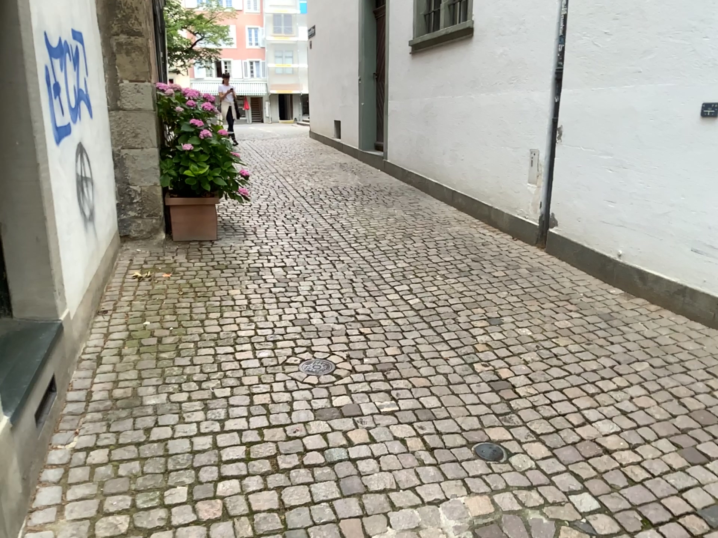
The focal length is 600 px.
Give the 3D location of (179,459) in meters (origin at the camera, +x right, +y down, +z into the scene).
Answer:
(-0.67, 0.73, 2.30)

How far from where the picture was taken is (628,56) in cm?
387

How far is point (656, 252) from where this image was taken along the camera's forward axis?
376cm

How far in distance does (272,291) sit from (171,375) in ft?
4.30

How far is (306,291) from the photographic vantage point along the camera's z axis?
13.7 feet

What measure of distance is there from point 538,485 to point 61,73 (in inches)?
121

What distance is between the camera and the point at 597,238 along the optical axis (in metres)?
4.30

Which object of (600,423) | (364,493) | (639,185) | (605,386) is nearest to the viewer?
(364,493)

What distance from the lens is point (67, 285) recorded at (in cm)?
295

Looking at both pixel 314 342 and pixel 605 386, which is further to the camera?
pixel 314 342

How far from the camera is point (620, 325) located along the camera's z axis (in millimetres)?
3527

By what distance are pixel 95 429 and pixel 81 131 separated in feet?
6.40

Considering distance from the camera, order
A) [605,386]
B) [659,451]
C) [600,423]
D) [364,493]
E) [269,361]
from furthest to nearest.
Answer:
[269,361] → [605,386] → [600,423] → [659,451] → [364,493]

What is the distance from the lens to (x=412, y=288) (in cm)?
424

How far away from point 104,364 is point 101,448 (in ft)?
2.48

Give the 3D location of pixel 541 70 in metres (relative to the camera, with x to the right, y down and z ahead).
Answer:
(1.55, -1.64, 4.90)

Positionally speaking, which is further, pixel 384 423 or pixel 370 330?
pixel 370 330

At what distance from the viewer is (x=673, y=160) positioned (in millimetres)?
3576

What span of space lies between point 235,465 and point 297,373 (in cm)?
79

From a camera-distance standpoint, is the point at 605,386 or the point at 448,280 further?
the point at 448,280

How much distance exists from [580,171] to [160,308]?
315cm

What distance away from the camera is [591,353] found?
10.5 feet

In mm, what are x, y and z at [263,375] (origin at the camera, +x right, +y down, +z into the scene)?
(-447, 531, 2979)
